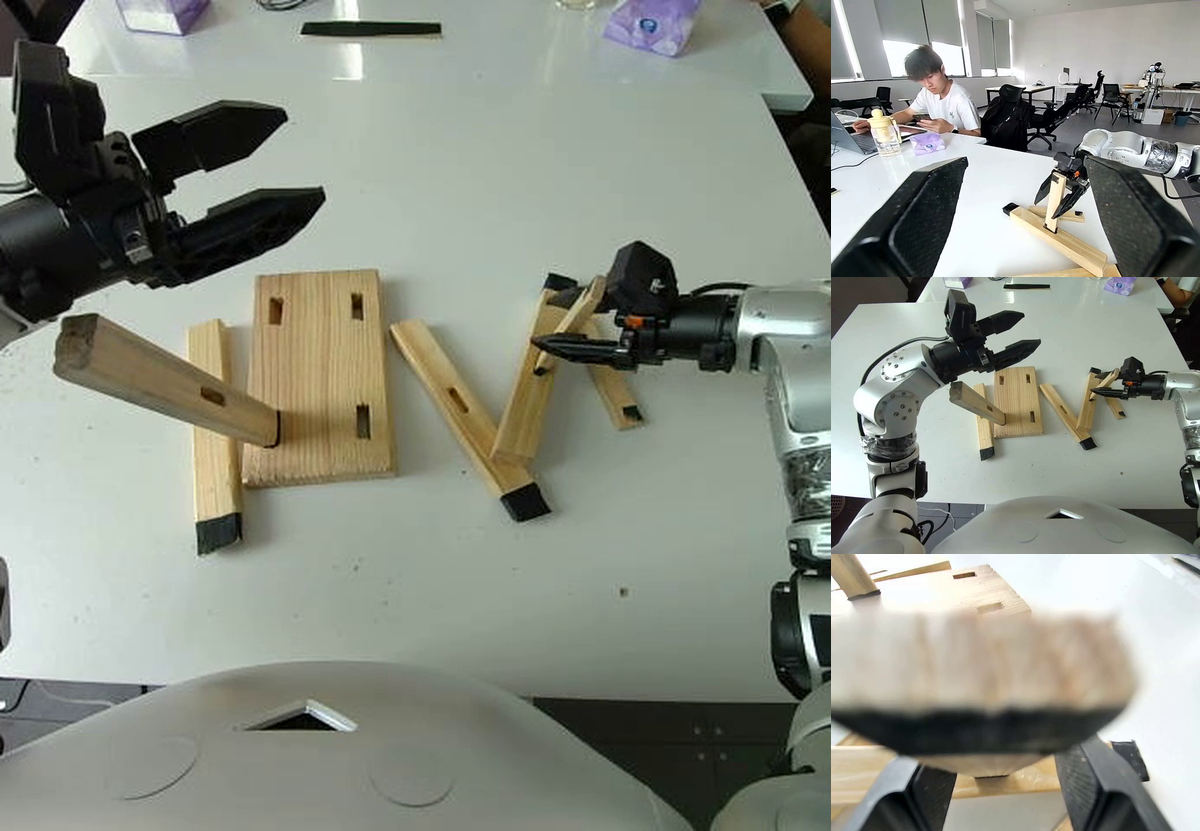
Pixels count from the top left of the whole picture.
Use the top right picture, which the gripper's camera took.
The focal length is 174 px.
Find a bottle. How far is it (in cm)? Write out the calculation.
Pixel: (882, 128)
Opposite edges: (877, 109), (892, 154)
Size in pixels = √((892 - 877)² + (154 - 109)²) = 47 px
Real size ≈ 17.7 cm
Depth = focal length × real size / size in pixels = 174 × 17.7 / 47 = 65.5 cm
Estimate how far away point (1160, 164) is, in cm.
32.4
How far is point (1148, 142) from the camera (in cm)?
33.0
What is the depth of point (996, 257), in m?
0.327
